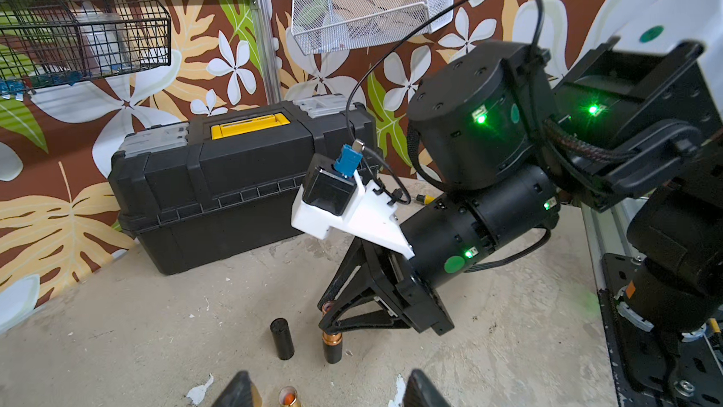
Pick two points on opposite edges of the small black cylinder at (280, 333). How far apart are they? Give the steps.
Physical span ~ 5.0 cm
Edges: (277, 318), (287, 359)
Span in the image = sqrt((287 - 277)**2 + (359 - 318)**2) = 42 px
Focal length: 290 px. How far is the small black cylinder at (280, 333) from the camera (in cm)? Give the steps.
Depth = focal length * physical span / span in the image = 290 * 5.0 / 42 = 34.5 cm
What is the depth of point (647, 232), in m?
0.286
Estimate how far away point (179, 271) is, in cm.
47.1
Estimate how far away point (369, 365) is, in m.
0.323
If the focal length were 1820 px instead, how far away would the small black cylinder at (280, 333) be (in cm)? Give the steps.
Depth = focal length * physical span / span in the image = 1820 * 5.0 / 42 = 216.7 cm
